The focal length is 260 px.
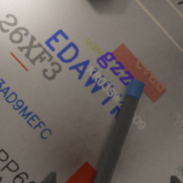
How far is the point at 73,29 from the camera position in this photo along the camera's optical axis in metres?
0.182

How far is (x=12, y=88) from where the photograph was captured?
6.92 inches

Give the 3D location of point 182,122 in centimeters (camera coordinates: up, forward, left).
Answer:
(-2.3, 18.4, -6.7)

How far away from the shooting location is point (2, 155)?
17.2 centimetres

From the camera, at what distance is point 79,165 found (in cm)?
17.6

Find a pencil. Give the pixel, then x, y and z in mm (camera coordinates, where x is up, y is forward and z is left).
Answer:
(116,140), at (-33, 169, -17)

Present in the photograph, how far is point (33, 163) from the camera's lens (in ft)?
0.570

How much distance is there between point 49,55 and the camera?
17.9cm

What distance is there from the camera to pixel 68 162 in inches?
6.91

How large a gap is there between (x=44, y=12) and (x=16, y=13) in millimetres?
19

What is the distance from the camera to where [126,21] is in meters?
0.186

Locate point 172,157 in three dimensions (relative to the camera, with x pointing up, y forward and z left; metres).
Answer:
(-0.048, 0.182, -0.058)
